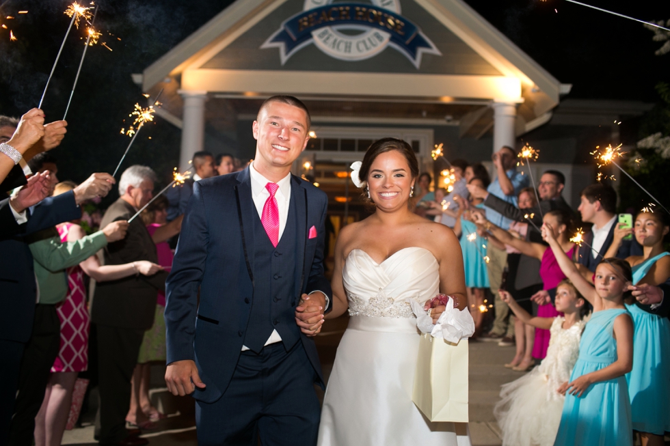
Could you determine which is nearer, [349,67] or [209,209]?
[209,209]

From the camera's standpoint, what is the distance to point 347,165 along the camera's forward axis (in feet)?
38.0

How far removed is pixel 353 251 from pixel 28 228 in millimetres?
1870

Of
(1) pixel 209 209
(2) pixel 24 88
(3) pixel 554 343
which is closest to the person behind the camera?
(1) pixel 209 209

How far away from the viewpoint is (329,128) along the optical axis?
11.7m

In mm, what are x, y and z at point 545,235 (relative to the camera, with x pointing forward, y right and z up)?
(4379, 1689, -104)

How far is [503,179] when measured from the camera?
657 centimetres

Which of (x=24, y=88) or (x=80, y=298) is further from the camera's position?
(x=80, y=298)

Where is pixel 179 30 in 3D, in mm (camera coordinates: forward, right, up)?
(9695, -2757, 3418)

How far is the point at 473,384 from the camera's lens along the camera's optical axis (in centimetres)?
605

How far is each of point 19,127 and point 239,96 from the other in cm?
732

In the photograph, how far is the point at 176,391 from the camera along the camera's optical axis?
2.39 meters

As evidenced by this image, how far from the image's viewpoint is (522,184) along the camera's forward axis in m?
6.86

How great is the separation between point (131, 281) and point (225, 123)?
716 centimetres

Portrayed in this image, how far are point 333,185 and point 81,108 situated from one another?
208 inches

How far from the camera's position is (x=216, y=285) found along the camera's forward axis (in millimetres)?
2551

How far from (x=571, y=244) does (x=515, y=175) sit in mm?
1908

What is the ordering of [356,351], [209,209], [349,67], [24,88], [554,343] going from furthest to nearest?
1. [349,67]
2. [554,343]
3. [24,88]
4. [356,351]
5. [209,209]

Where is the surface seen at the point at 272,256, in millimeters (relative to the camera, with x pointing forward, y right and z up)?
(2600, -297, -159)

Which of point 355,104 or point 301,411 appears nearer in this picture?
point 301,411

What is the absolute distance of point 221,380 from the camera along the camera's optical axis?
2479 mm

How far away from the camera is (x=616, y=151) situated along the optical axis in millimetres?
3730

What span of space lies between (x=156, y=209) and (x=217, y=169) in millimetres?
1139
